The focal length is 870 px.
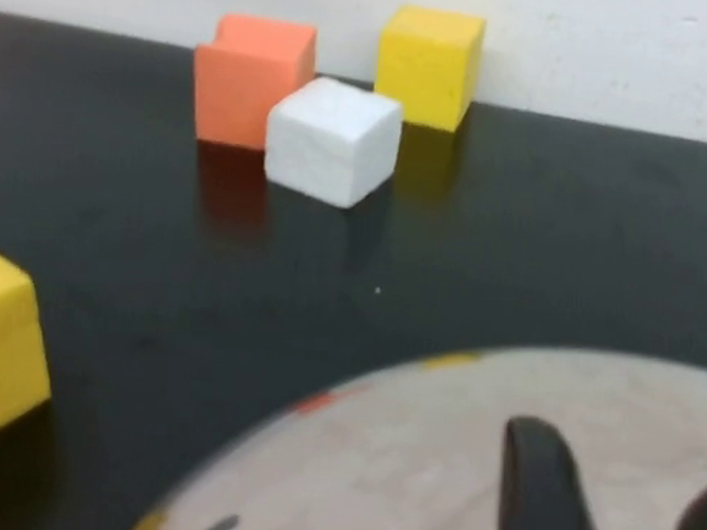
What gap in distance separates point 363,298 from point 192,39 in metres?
0.205

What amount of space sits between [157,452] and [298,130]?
5.09 inches

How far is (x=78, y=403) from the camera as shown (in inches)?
8.45

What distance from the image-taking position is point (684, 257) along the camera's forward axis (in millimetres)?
295

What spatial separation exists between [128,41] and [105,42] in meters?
0.010

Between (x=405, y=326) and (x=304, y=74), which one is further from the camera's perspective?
(x=304, y=74)

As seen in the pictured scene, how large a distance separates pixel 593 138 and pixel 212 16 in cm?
17.9

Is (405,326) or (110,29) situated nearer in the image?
(405,326)

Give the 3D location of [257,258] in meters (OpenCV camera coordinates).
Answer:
(-0.030, -0.002, 0.271)

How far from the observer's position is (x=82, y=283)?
0.829 ft

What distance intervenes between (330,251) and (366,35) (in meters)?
0.145

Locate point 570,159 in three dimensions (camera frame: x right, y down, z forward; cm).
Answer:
(8.7, -4.2, 34.6)

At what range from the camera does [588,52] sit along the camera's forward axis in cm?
36.3

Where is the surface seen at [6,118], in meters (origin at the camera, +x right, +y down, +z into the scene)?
(-0.128, -0.054, 0.328)

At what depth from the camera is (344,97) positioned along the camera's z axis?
1.011 feet

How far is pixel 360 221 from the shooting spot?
294 millimetres

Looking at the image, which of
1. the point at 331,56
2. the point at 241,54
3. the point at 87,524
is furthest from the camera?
the point at 331,56

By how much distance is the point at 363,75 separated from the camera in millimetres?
394

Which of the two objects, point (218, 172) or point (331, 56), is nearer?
point (218, 172)

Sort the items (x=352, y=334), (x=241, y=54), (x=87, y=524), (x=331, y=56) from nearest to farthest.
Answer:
(x=87, y=524) < (x=352, y=334) < (x=241, y=54) < (x=331, y=56)

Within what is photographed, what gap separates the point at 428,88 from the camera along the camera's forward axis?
0.346 metres

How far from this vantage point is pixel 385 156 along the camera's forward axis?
0.310m

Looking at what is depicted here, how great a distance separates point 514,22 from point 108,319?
21.7 centimetres
